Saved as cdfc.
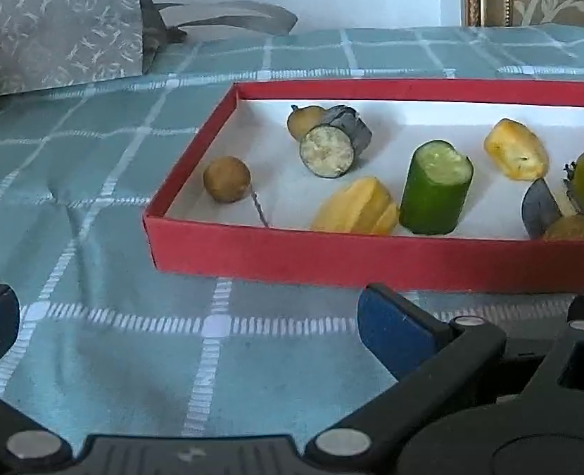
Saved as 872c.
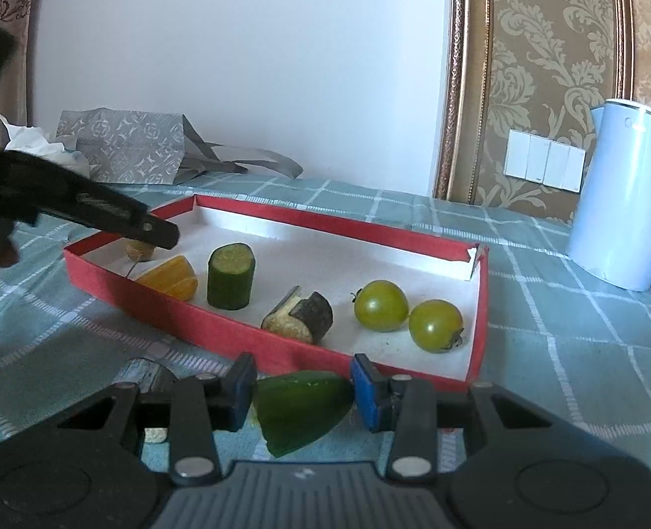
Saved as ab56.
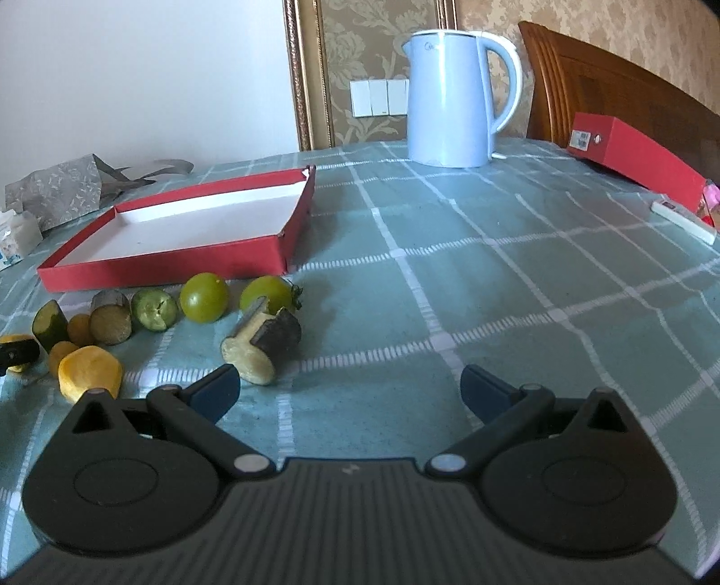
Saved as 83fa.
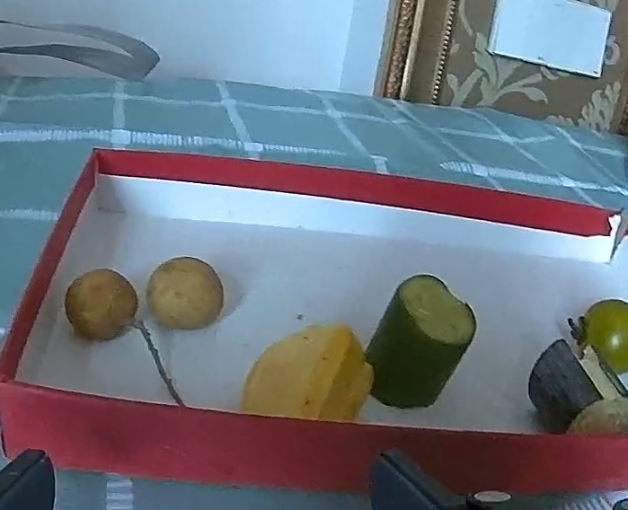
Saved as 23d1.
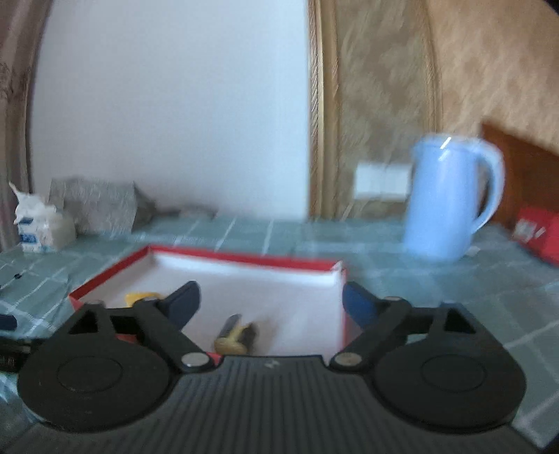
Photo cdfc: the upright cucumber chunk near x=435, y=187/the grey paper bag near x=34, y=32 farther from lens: the grey paper bag
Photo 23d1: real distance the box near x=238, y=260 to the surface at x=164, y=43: 801 mm
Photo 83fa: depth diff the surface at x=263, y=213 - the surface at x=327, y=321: 65 mm
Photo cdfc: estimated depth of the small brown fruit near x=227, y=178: 298 mm
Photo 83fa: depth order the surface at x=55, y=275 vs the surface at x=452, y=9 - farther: the surface at x=452, y=9
